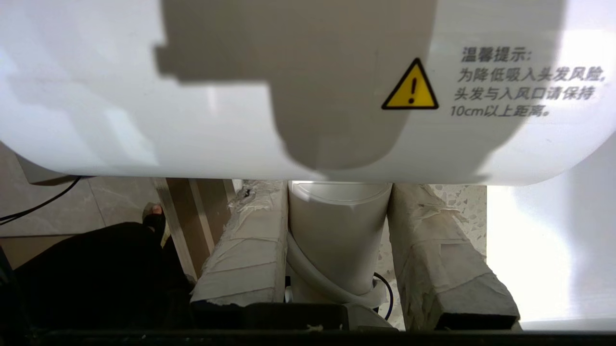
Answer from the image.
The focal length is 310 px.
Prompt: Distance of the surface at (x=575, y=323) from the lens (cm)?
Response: 29.6 cm.

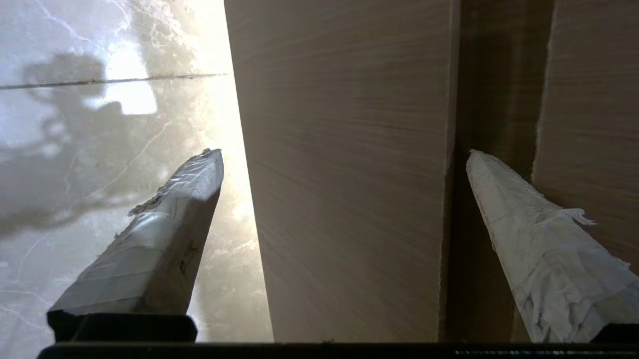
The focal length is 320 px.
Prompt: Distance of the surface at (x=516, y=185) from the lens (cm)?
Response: 10.0 cm.

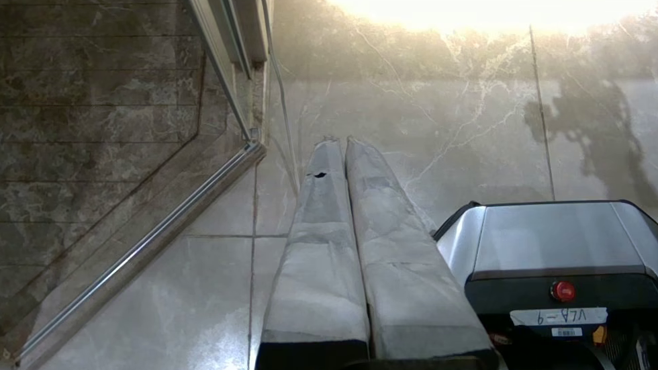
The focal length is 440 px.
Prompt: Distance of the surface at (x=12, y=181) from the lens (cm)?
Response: 73.9 cm.

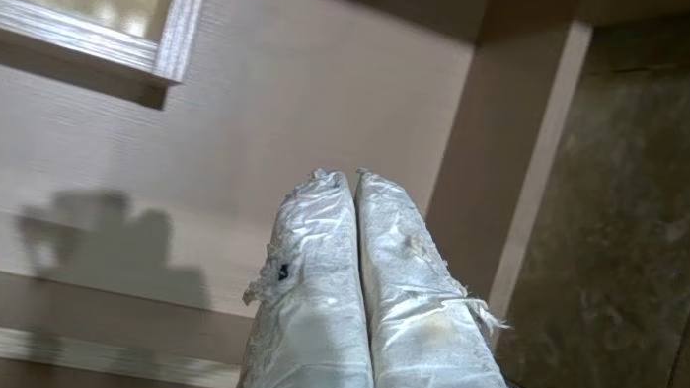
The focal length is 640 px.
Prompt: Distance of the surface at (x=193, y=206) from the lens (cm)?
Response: 47.5 cm.

